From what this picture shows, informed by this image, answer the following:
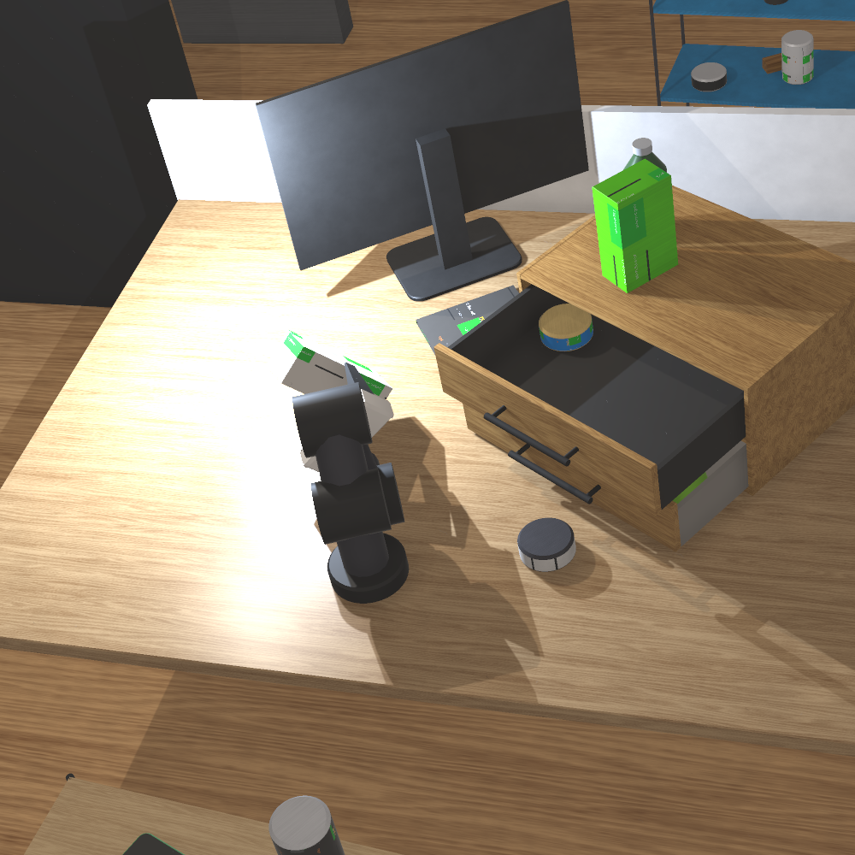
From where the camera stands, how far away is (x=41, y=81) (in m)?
4.216

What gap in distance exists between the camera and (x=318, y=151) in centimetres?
288.3

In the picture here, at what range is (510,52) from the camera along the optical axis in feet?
9.486

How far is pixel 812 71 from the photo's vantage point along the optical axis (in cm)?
408.4

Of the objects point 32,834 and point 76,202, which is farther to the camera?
point 76,202

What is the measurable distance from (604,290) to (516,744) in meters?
1.156

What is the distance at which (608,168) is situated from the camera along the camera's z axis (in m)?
3.100

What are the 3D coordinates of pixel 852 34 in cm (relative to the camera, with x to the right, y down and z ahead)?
(127.5, -117.7, 511.6)

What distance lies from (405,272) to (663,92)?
4.374 ft

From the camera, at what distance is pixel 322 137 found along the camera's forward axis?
2.868m

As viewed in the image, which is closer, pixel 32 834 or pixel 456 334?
pixel 456 334

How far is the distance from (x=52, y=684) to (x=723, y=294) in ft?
6.165

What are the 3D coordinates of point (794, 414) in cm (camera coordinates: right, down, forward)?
(55.1, -2.0, 256.2)

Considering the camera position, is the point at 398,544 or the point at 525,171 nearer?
the point at 398,544

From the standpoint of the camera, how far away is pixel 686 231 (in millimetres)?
2720

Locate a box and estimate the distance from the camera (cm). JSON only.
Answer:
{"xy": [317, 367], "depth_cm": 268.5}

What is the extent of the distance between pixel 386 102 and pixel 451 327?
0.402 metres

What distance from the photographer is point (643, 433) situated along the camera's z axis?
254.8cm
